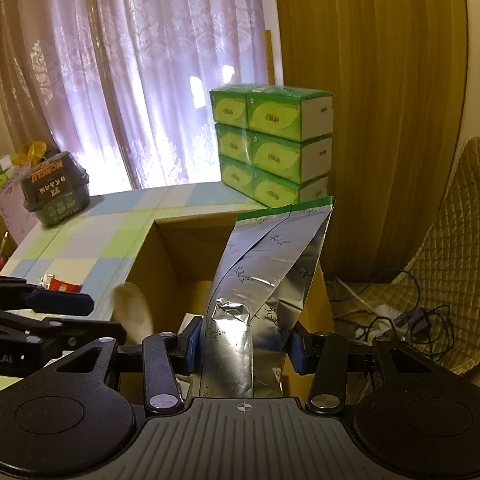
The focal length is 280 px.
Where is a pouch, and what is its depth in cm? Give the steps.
Position in the image: (267, 273)
Edge pixels: (213, 282), (303, 306)
Apparent span = sqrt((303 - 213)^2 + (306 - 282)^2) = 93 px
Real span ≈ 4.0 cm
Distance from the camera = focal length * real span / apparent span = 280 * 4.0 / 93 = 12.0 cm
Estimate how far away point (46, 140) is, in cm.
135.0
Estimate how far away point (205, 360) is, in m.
0.096
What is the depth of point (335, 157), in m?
0.638
